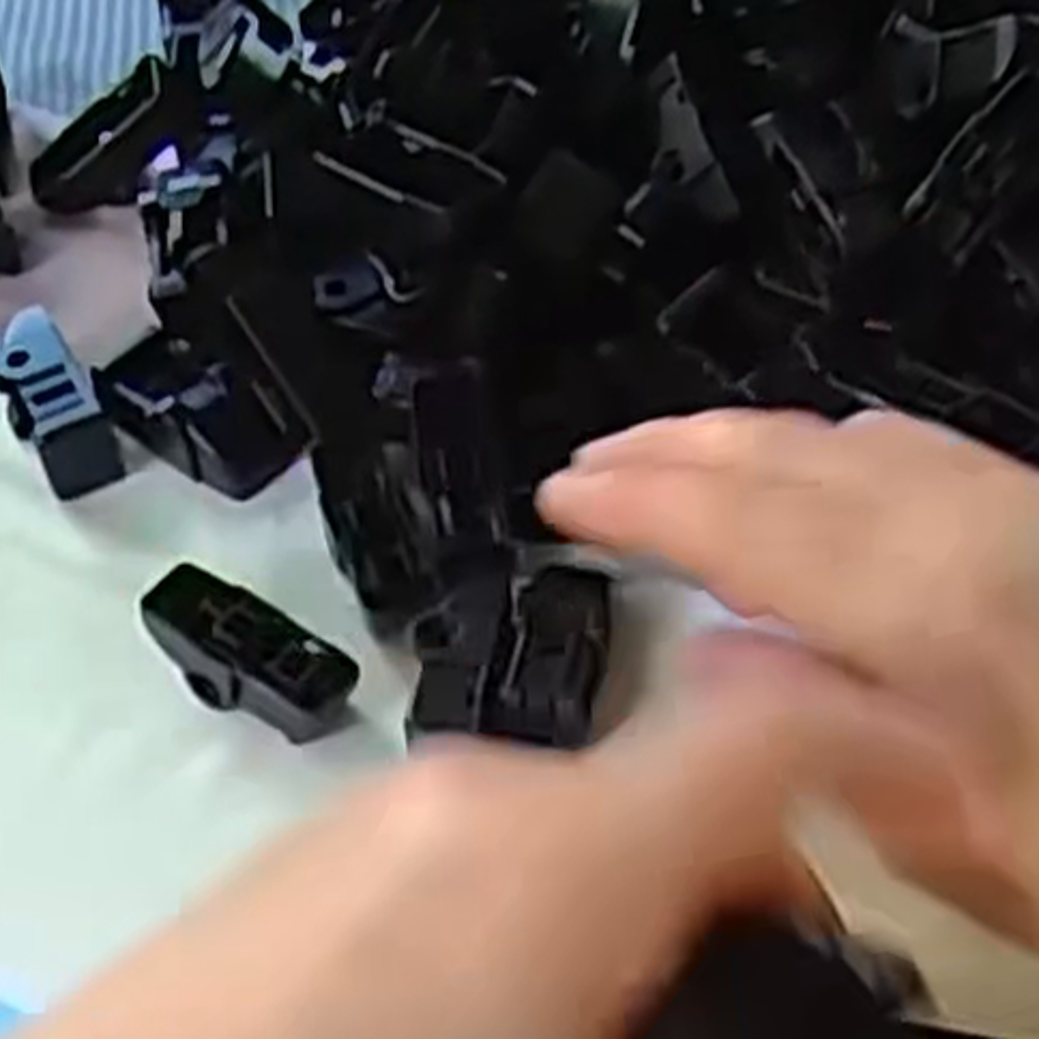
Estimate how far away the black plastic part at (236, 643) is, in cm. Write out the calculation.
Edges: (144, 593), (347, 724)
Physical size ≈ 4.9 cm
Size in the image = √((347 - 144)² + (724 - 593)²) = 242 px
Focal length ≈ 1660 px
Distance from the camera = focal length · physical size / size in the image = 1660 · 4.9 / 242 = 33.6 cm
